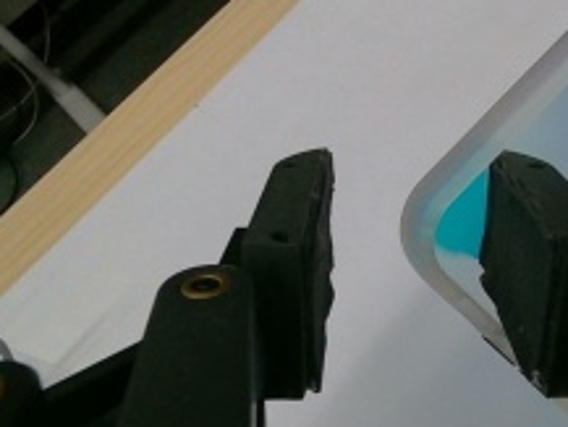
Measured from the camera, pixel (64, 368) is 34.1 centimetres away.
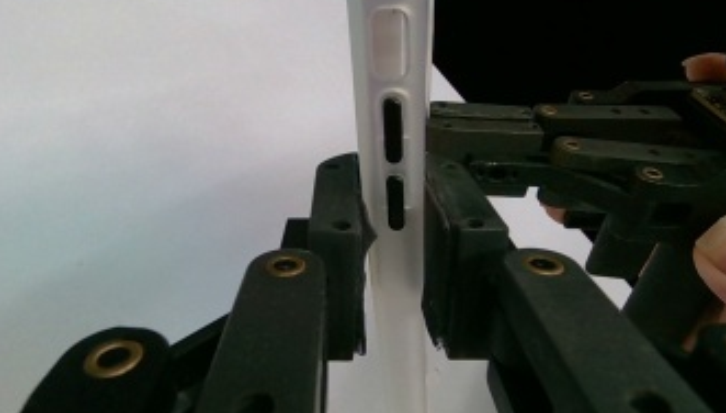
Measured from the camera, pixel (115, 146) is 22.1 centimetres away.
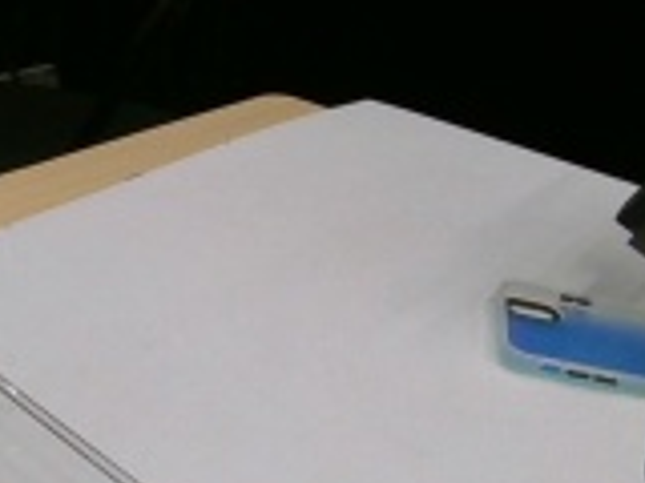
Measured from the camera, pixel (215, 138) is 70.8 centimetres away.
